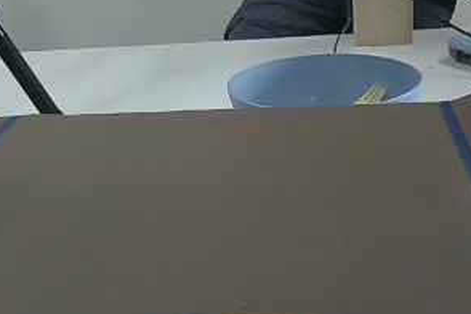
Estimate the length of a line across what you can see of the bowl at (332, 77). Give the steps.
Real size ≈ 19.6 cm
Opposite edges: (228, 83), (421, 77)
Size in pixels = √((421 − 228)² + (83 − 77)²) = 193 px
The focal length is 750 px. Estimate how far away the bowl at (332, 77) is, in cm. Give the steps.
Depth = focal length × real size ÷ size in pixels = 750 × 19.6 ÷ 193 = 76.2 cm
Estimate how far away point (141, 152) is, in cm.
60.4
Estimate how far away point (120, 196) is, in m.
0.529
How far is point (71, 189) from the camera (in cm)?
54.9
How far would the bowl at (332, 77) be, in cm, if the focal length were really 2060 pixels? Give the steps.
Depth = focal length × real size ÷ size in pixels = 2060 × 19.6 ÷ 193 = 209.2 cm
